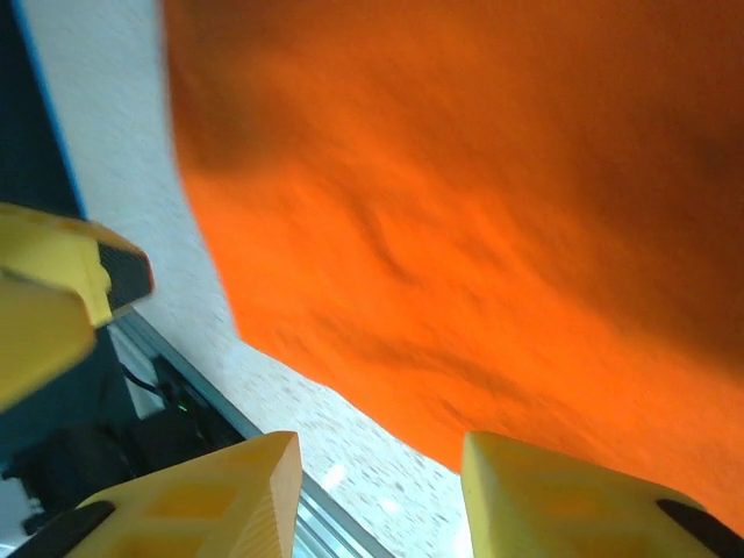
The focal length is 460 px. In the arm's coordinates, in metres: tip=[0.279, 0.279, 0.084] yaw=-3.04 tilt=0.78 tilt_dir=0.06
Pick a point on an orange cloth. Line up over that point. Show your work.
Orange cloth: at (469, 208)
Where the gripper would land: (545, 323)
Error right in the picture: about -0.029 m
Error up in the picture: about 0.031 m
Picture right, in the arm's axes = (cos(yaw), sin(yaw)) = (cos(-3.04), sin(-3.04)) = (-0.995, -0.101)
Picture up, in the arm's axes = (-sin(yaw), cos(yaw)) = (0.101, -0.995)
Move = error right * picture right + error up * picture up = -0.029 * (-0.995, -0.101) + 0.031 * (0.101, -0.995) = (0.032, -0.028) m
Target = tip + move = (0.279, 0.279) + (0.032, -0.028) = (0.311, 0.251) m
Length of the move = sqrt(0.032^2 + (-0.028)^2) = 0.043 m
Already lined up (within 0.02 m)? 0.043 >= 0.02, so no
